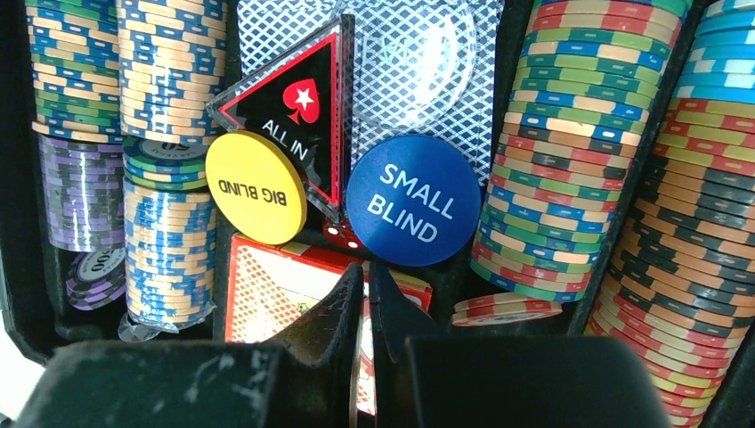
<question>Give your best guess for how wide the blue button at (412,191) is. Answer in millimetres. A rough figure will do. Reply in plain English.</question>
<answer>Looks like 47 mm.</answer>
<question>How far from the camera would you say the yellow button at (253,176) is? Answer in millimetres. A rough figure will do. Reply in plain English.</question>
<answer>Roughly 146 mm from the viewpoint.</answer>
